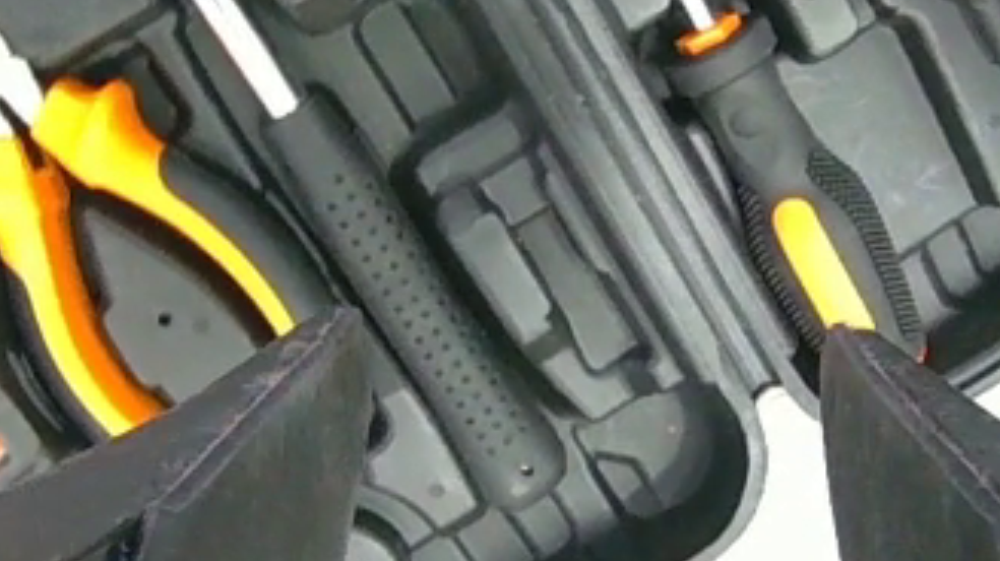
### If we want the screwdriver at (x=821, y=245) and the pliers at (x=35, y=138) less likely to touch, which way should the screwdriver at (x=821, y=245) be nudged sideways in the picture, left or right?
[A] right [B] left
A

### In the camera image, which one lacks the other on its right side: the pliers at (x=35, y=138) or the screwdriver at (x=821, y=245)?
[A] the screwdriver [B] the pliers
A

